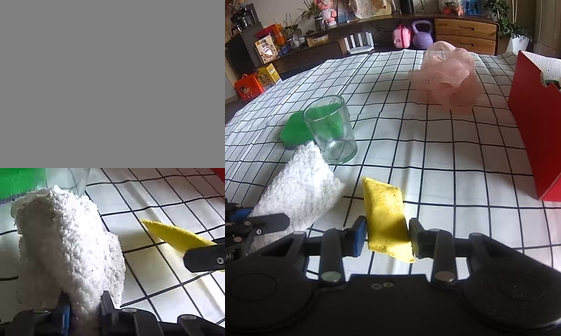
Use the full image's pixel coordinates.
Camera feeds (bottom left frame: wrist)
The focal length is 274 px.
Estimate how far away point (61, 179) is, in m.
0.21
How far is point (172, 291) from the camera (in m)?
0.21
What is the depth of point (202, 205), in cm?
30.4
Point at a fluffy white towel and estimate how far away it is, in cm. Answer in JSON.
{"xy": [72, 248], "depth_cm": 12.7}
